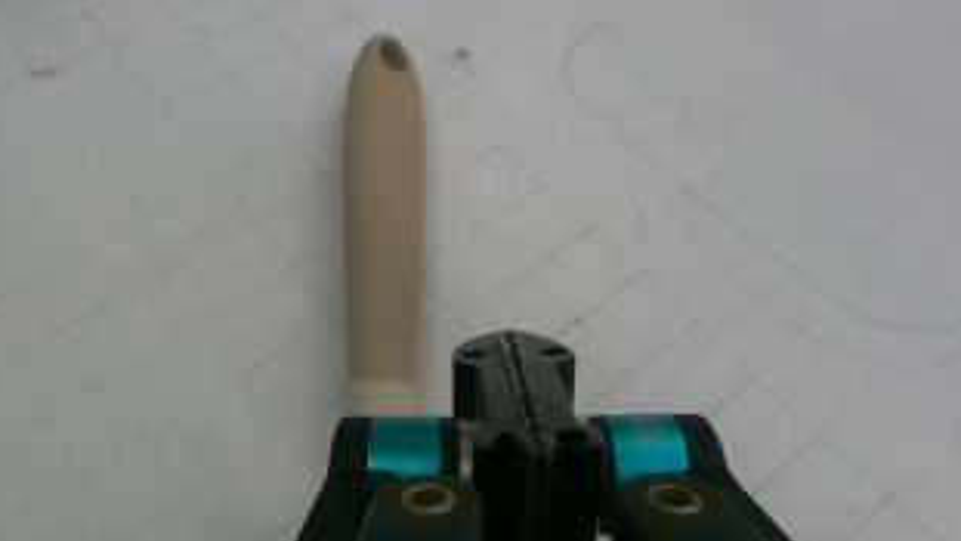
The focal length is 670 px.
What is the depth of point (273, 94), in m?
0.213
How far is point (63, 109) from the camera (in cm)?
21.0
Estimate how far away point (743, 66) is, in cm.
21.9
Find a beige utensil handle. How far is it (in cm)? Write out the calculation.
Position in the image: (381, 115)
Opposite edges: (344, 224), (421, 224)
Size in the image = 421 - 344 = 77 px
Real size ≈ 2.1 cm
Distance = focal length × real size / size in the image = 670 × 2.1 / 77 = 18.3 cm
